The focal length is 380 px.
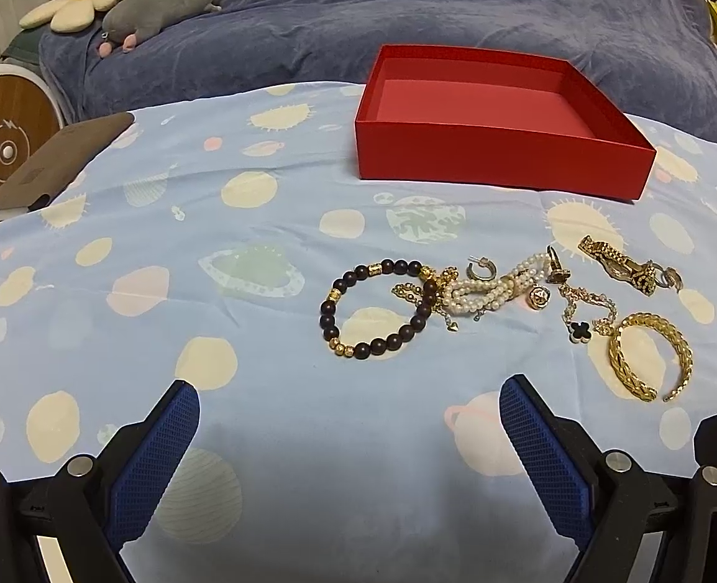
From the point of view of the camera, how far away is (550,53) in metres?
0.67

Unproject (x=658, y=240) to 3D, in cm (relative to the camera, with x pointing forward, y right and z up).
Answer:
(23.1, 23.4, 3.7)

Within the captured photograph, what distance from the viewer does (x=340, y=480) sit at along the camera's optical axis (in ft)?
0.48

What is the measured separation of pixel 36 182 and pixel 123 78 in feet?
2.33

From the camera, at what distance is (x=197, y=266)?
0.23 m

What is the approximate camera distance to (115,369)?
183 millimetres

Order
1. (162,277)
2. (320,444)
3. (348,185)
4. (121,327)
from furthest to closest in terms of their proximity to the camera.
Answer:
(348,185), (162,277), (121,327), (320,444)

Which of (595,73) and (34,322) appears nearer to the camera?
(34,322)

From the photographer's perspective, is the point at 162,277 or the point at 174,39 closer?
the point at 162,277

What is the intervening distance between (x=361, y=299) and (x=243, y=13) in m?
1.08

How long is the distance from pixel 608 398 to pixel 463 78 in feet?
1.33

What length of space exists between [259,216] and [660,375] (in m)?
0.28

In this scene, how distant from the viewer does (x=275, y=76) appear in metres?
0.78

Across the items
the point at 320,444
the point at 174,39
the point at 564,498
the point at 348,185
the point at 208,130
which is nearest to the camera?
the point at 564,498

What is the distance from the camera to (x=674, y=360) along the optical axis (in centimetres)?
16.6

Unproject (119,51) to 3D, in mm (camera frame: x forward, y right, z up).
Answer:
(802, -699, 697)

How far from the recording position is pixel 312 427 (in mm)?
164

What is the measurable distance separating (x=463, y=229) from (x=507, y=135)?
0.08 metres

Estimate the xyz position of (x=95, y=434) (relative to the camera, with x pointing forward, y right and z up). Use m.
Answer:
(0.157, -0.136, -0.076)

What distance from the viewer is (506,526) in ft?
0.42

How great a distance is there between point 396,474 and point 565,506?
0.296ft

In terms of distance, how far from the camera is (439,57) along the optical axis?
39.9 centimetres

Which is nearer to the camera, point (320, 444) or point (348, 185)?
point (320, 444)
